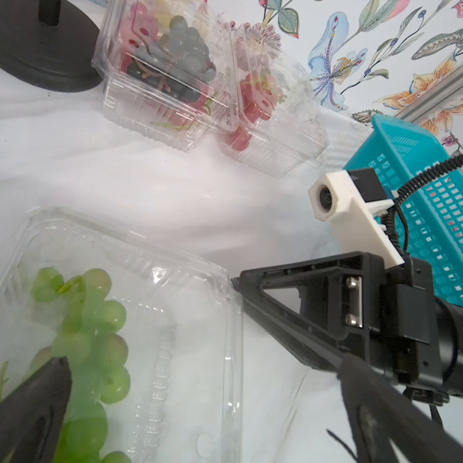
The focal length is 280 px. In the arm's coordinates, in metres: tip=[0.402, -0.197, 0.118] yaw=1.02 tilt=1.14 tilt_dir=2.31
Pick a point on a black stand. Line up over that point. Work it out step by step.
Black stand: pixel (34, 32)
Spot straight below the gripper: (130, 389)
Error right in the image ~ -0.121 m
Error up in the image ~ 0.243 m
Image right, in the arm's axes = (cos(yaw), sin(yaw)) = (cos(1.02), sin(1.02)) = (0.523, 0.852)
Image up, in the arm's axes = (-sin(yaw), cos(yaw)) = (-0.852, 0.523)
Move = error right * image right + error up * image up = -0.121 * (0.523, 0.852) + 0.243 * (-0.852, 0.523) = (-0.270, 0.024) m
New position = tip + move = (0.402, -0.197) + (-0.270, 0.024) = (0.132, -0.173) m
Length of the move = sqrt((-0.270)**2 + 0.024**2) = 0.271 m
Already lined up (within 0.02 m)? 0.271 >= 0.02, so no
